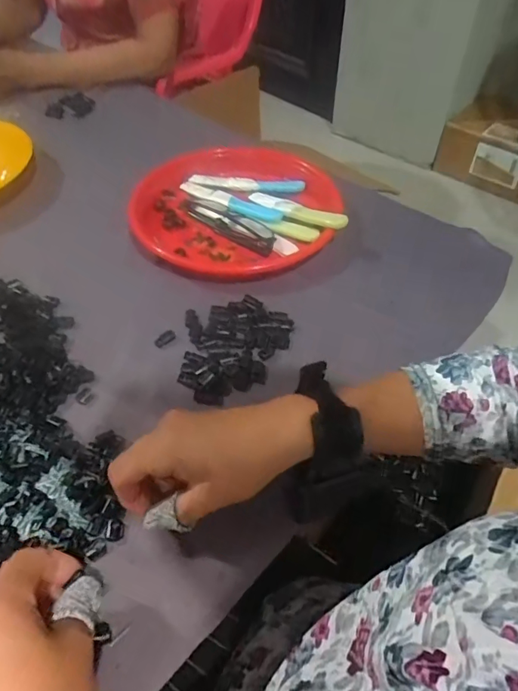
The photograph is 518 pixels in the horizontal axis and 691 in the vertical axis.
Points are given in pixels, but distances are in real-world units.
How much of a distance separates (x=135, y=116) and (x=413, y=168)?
1.33m

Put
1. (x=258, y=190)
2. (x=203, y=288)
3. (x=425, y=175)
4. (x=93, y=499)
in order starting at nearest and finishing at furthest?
(x=93, y=499) < (x=203, y=288) < (x=258, y=190) < (x=425, y=175)

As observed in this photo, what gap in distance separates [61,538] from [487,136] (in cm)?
179.4

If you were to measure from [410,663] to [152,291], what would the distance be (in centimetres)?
42.6

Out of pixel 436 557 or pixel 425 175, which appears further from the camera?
pixel 425 175

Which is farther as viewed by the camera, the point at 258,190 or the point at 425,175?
the point at 425,175

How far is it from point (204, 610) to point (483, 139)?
176.6cm

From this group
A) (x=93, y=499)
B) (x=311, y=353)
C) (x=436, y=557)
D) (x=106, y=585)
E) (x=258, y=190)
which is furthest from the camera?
(x=258, y=190)

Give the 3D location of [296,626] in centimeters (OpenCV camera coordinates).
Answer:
(3.2, 23.9, 40.0)

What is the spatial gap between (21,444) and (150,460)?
13.9cm

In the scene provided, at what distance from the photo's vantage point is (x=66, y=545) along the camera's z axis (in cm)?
33.6

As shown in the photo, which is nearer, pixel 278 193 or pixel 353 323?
pixel 353 323

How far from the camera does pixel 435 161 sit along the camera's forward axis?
1900 millimetres

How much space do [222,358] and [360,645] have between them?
0.26 m

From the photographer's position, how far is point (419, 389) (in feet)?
1.12

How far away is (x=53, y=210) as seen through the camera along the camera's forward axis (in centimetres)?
61.4

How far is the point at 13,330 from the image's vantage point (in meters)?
0.47

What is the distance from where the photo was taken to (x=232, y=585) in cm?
32.9

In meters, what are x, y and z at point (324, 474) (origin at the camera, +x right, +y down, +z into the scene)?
(0.047, 0.093, 0.340)

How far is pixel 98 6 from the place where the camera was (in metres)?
0.90

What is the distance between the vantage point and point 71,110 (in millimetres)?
821

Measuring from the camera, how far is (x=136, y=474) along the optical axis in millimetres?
310

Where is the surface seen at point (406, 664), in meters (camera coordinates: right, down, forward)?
(0.066, 0.142, 0.209)
